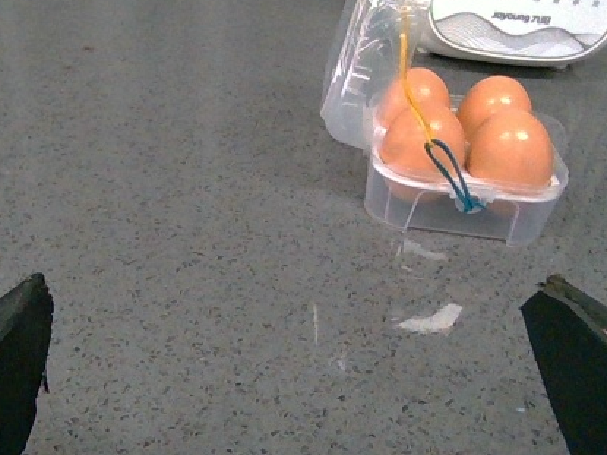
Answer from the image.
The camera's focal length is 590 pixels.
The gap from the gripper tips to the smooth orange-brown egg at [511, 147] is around 23 cm.
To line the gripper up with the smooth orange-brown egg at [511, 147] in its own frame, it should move 13 cm to the right and 6 cm down.
